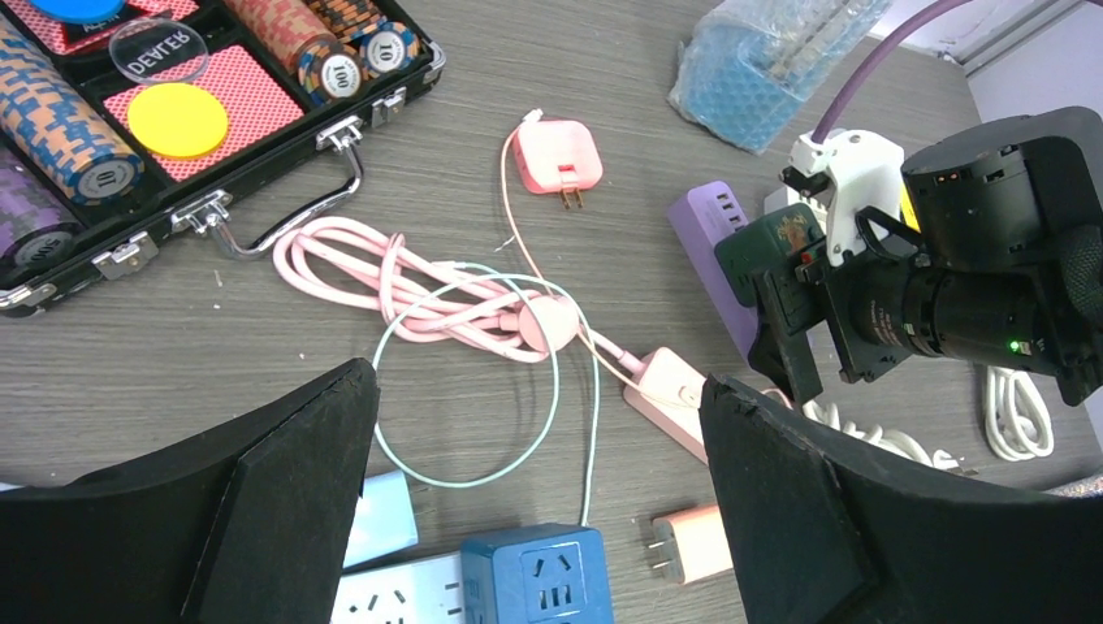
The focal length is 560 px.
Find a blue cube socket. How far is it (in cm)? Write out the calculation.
Location: (533, 566)
Edges: (463, 573), (606, 573)
Size in pixels = 606 - 463 = 143 px
Physical size ≈ 7.4 cm
Distance from the camera = focal length * physical size / size in pixels = 560 * 7.4 / 143 = 29.0 cm
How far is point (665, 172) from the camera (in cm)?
49.6
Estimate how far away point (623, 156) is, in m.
0.484
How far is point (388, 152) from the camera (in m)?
0.401
